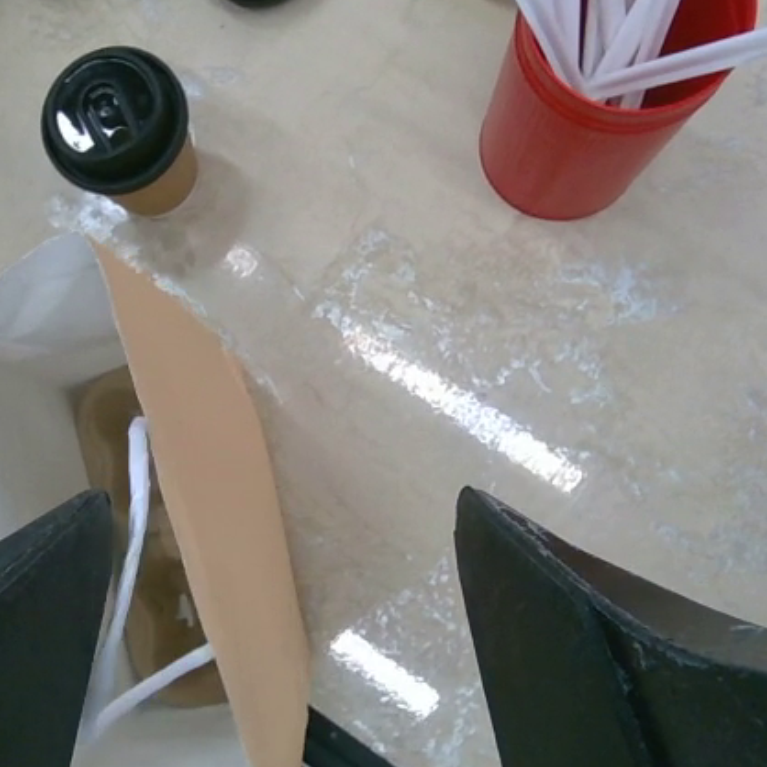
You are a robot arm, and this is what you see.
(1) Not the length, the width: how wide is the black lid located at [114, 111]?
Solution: I'd say 8.7 cm.
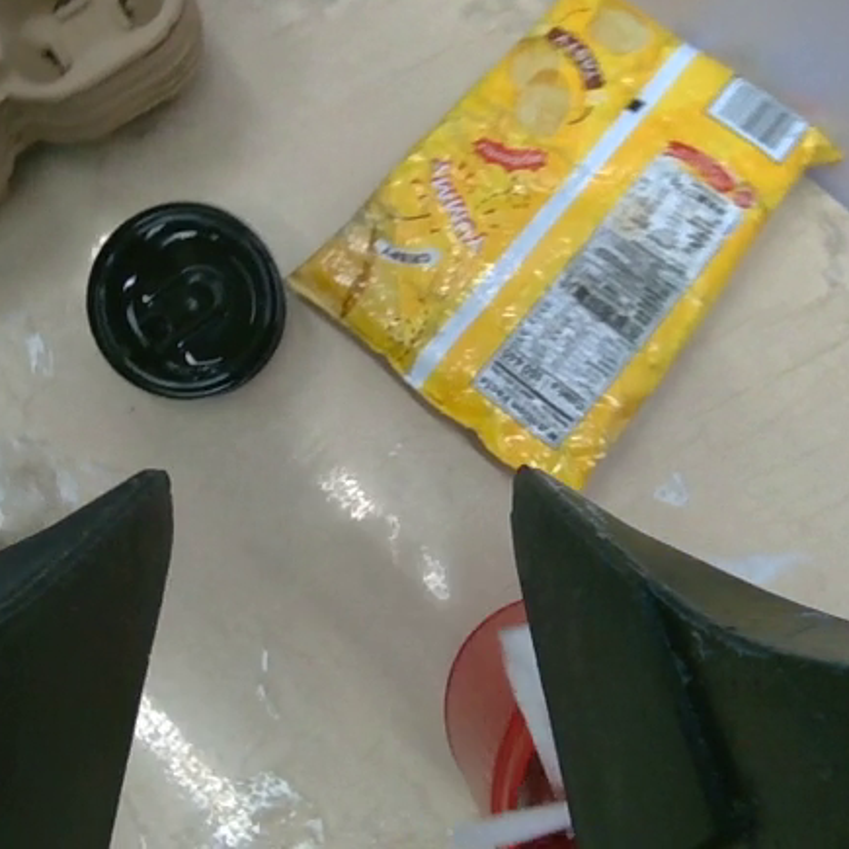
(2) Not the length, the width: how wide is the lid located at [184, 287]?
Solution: I'd say 9.0 cm.
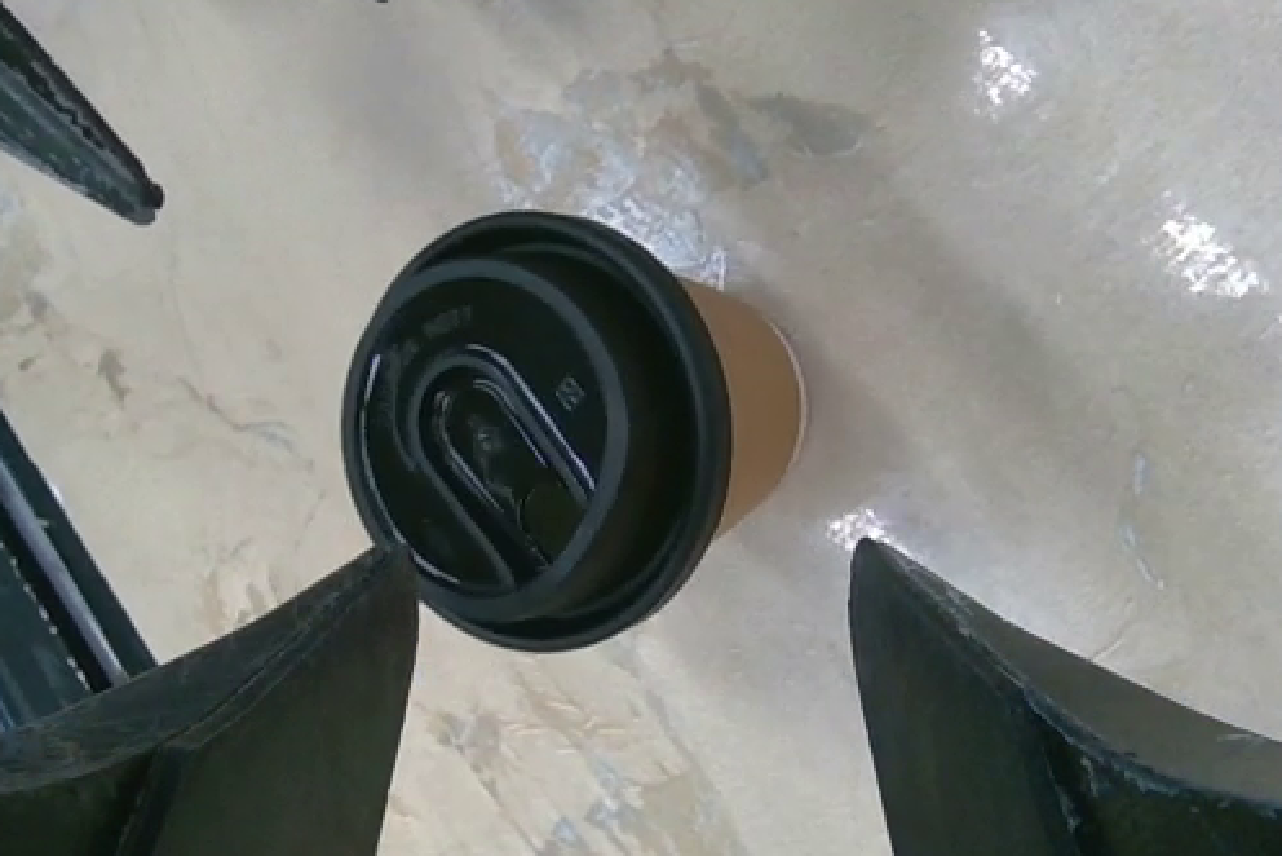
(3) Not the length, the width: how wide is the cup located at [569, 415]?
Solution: I'd say 8.2 cm.
